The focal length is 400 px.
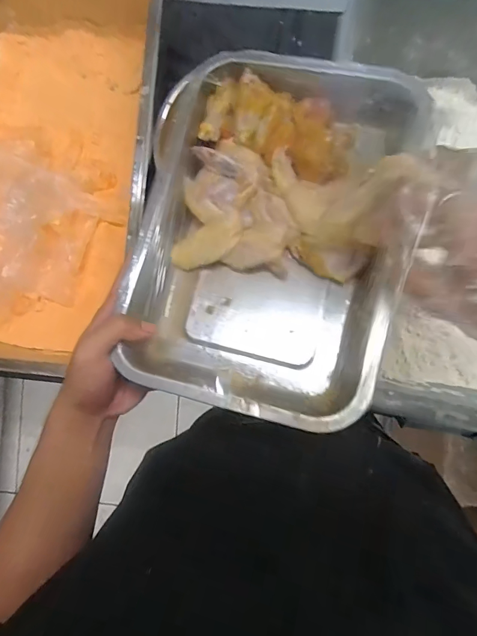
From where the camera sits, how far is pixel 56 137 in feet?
2.020

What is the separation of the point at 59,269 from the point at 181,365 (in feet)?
1.111

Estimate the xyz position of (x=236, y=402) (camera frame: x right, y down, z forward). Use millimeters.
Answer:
(-2, 65, 310)

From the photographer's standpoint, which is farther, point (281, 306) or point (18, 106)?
point (18, 106)

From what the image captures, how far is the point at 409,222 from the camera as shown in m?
0.258

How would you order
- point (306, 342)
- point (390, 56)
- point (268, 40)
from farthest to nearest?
1. point (268, 40)
2. point (390, 56)
3. point (306, 342)

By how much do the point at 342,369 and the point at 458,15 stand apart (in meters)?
0.453

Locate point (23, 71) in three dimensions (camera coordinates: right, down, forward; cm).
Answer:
(-33.5, -38.2, 62.9)

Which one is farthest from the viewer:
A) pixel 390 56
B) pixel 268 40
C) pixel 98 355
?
pixel 268 40

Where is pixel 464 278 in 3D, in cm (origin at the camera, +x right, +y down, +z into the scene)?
(13.7, -2.4, 24.6)

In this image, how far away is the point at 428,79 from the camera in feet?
1.820

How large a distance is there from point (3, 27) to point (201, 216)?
556mm

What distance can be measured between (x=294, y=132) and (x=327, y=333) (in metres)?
0.190

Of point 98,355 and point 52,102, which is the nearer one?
point 98,355

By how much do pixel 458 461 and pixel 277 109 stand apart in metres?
0.771

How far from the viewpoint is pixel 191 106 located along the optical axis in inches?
14.53

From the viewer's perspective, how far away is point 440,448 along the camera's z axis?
84.8cm

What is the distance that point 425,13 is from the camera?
0.477 meters

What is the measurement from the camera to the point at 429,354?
1.733ft

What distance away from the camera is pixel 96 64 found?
62.6 centimetres

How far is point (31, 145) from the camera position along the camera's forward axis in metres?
0.584

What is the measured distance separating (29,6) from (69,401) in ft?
2.201

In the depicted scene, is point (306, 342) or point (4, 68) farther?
point (4, 68)
